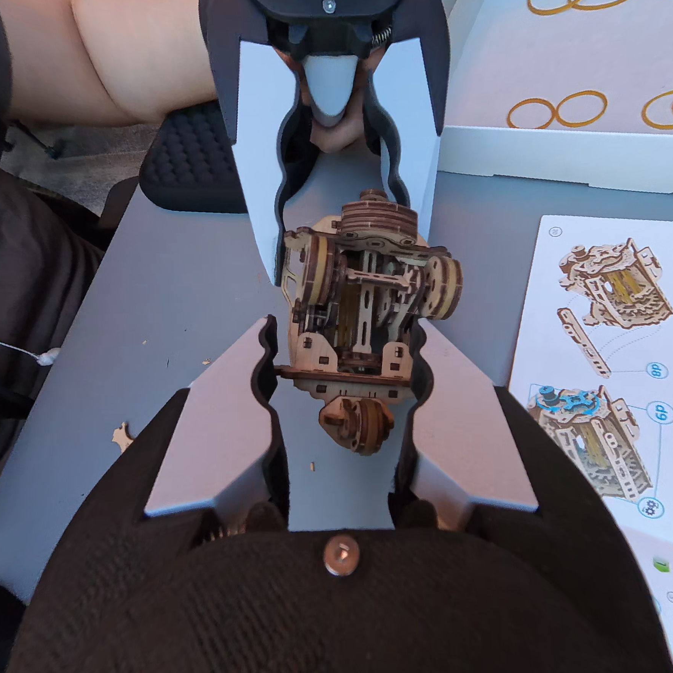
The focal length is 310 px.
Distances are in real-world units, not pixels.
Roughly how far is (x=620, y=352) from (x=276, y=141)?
7.55 inches

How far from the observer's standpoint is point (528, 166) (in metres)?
0.18

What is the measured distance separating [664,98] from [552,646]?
280 mm

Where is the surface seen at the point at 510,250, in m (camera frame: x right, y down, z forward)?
(0.105, -0.051, 0.180)

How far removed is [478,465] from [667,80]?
0.27 meters

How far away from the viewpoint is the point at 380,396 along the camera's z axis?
0.13m

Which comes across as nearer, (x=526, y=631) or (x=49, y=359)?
(x=526, y=631)

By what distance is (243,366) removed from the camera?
101mm

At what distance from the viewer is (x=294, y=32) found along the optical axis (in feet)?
0.45

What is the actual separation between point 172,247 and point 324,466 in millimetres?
234

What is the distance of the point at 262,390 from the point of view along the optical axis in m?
0.10

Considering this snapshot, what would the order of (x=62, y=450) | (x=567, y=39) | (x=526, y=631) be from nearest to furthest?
(x=526, y=631), (x=567, y=39), (x=62, y=450)

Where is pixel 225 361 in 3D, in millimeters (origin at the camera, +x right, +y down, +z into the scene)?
(-37, 8, 103)

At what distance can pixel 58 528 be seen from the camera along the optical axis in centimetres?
22.6

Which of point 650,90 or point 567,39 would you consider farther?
point 567,39

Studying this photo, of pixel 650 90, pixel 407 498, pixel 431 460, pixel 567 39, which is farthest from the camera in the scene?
pixel 567 39

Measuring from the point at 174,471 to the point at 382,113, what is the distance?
0.16 m

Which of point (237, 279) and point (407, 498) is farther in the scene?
point (237, 279)

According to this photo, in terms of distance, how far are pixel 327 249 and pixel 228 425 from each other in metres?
0.07

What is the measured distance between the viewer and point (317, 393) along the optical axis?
0.429 feet

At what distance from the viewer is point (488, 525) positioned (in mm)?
56

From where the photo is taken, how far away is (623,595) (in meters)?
0.05

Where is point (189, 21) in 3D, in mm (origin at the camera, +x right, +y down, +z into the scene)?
(-115, -248, 251)
